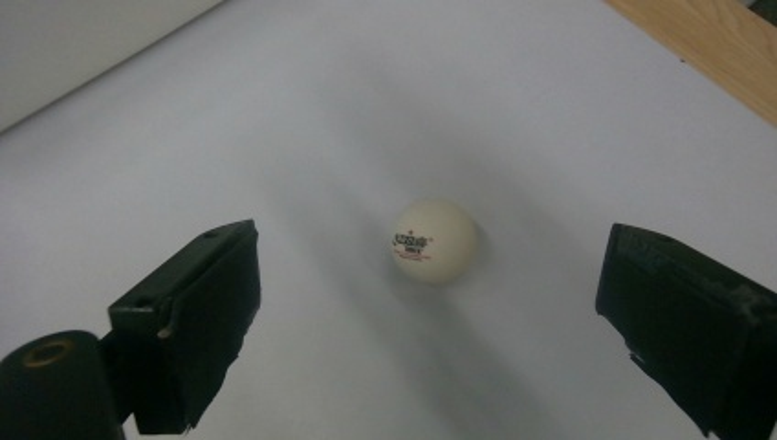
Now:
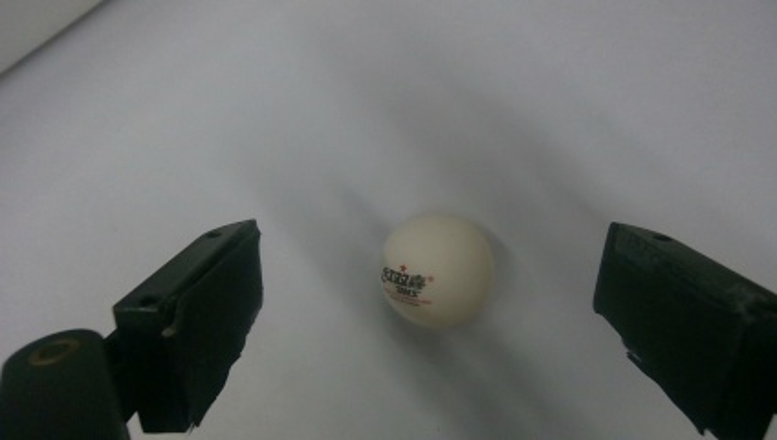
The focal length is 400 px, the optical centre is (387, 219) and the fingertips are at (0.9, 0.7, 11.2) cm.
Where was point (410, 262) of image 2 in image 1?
[416, 228]
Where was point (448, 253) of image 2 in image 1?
[443, 225]
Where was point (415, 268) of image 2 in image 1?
[419, 232]
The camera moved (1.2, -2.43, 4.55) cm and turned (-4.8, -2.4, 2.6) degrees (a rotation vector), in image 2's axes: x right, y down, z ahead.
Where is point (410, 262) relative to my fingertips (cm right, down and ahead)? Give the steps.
Same point in image 1: (416, 228)
Lens distortion: small
Corrected for the turn = (416, 228) rotated by (4.8, 2.4, -2.6) degrees = (433, 193)
Shift in y = 193 - 262 = -69 px
Pixels from centre = 193 - 219 = -26 px
Depth = (focal length · move down - pixels from centre · move ahead) / shift = (400 · (-2.43) - (-26) · 4.55) / (-69) = (-972 - (-118.3)) / (-69) = -853.7 / (-69) = 12.4 cm
Right of the camera = (x - centre x) · depth / focal length = (410 - 387) · 12.4 / 400 = 0.7 cm
Down from the camera = (y - centre y) · depth / focal length = (262 - 219) · 12.4 / 400 = 1.3 cm
From the fingertips = (right, down, depth) - fingertips = (0.7, 1.3, 12.4) - (0.9, 0.7, 11.2) = (-0.2, 0.6, 1.2) cm
If I closed now, would that point be between the fingertips? maybe
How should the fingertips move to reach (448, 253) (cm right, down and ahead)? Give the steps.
Same point in image 1: (443, 225)
Lens distortion: small
Corrected for the turn = (443, 225) rotated by (4.8, 2.4, -2.6) degrees = (460, 188)
Shift in y = 188 - 253 = -65 px
Pixels from centre = 188 - 219 = -31 px
Depth = (focal length · move down - pixels from centre · move ahead) / shift = (400 · (-2.43) - (-31) · 4.55) / (-65) = (-972 - (-141.05)) / (-65) = -830.95 / (-65) = 12.8 cm
Right of the camera = (x - centre x) · depth / focal length = (448 - 387) · 12.8 / 400 = 2.0 cm
Down from the camera = (y - centre y) · depth / focal length = (253 - 219) · 12.8 / 400 = 1.1 cm
From the fingertips = (right, down, depth) - fingertips = (2.0, 1.1, 12.8) - (0.9, 0.7, 11.2) = (1.1, 0.4, 1.6) cm
If I closed now, would that point be between the fingertips? maybe
